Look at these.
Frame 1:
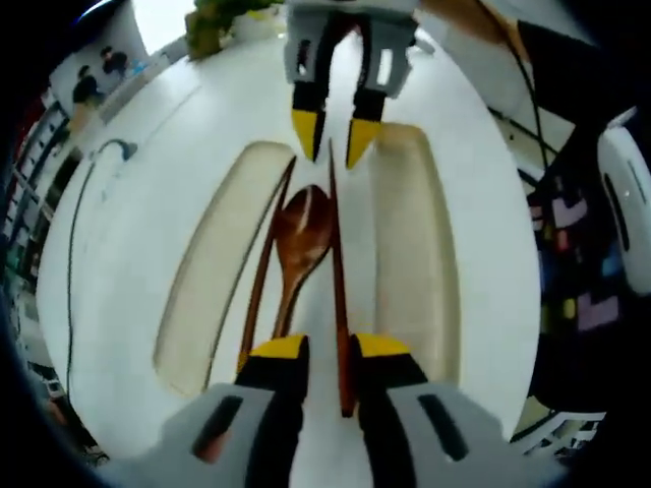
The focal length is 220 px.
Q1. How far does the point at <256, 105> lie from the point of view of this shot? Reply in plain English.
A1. About 23.2 centimeters from the camera.

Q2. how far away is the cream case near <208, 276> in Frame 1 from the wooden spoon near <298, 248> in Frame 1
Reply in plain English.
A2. It comes to 7.6 centimeters.

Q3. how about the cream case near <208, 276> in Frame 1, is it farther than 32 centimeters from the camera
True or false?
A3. false

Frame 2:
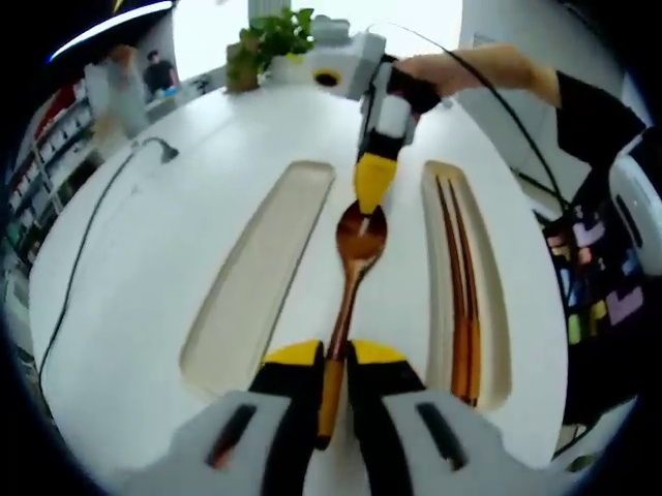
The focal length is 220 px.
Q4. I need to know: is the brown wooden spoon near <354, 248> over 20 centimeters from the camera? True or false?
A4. false

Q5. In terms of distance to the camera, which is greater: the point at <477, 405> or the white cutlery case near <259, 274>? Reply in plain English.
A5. The white cutlery case near <259, 274> is more distant.

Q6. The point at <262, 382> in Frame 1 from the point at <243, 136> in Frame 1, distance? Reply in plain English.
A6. Around 23.2 centimeters, point to point.

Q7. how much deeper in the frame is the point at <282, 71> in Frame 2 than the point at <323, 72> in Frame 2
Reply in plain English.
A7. My estimate is 45.5 centimeters.

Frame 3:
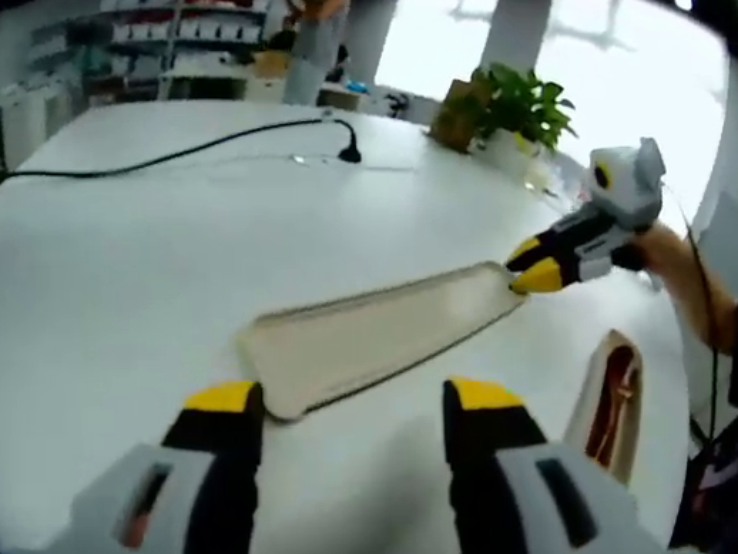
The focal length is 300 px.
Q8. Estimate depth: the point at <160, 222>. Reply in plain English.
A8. I'd estimate 18.9 centimeters.

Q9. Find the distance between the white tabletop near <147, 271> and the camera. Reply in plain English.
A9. Estimated at 15.0 centimeters.

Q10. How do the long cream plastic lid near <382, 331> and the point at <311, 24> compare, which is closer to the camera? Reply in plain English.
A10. The long cream plastic lid near <382, 331>, by the look of it.

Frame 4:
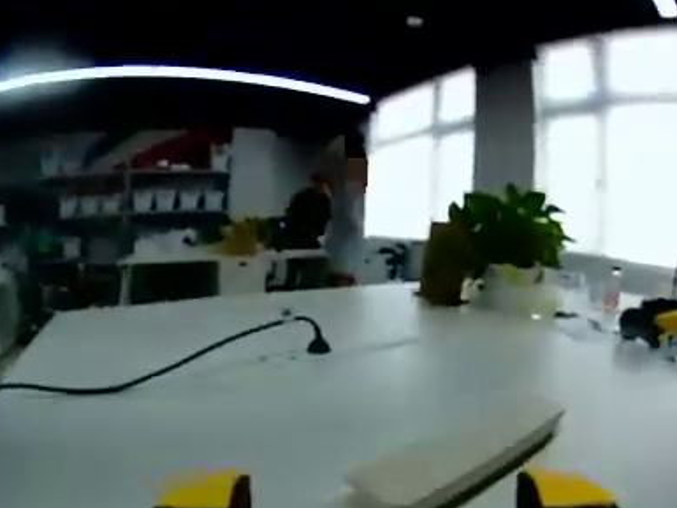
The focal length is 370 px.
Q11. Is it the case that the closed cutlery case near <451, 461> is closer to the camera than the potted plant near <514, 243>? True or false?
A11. true

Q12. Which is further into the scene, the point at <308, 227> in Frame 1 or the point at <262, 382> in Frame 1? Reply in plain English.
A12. The point at <308, 227> in Frame 1 is further.

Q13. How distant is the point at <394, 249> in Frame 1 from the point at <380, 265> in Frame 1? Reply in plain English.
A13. Straight line: 1.6 centimeters.

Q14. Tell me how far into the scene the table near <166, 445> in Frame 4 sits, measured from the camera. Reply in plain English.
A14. 28.3 centimeters from the camera.

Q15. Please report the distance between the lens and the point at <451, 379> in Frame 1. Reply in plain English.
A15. Around 10.8 centimeters.

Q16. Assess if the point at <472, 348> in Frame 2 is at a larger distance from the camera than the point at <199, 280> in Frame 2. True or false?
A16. false

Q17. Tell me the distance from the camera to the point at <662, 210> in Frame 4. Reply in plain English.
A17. It's roughly 170.0 centimeters from the lens.

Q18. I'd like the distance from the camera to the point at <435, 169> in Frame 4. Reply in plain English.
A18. Maybe 363.7 centimeters.

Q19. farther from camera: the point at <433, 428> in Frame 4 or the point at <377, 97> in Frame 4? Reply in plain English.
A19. The point at <377, 97> in Frame 4 is the more distant one.

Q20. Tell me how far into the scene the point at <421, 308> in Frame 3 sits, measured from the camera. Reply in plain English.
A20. Approximately 20.0 centimeters.

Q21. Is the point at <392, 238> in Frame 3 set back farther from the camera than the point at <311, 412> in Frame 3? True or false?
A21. true

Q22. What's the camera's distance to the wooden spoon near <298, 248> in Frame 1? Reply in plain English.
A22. Close to 13.6 centimeters.

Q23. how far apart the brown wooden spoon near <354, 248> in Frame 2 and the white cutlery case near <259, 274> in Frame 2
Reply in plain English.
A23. Around 7.2 centimeters.

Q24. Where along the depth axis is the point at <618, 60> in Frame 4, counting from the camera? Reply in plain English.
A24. 188.6 centimeters.

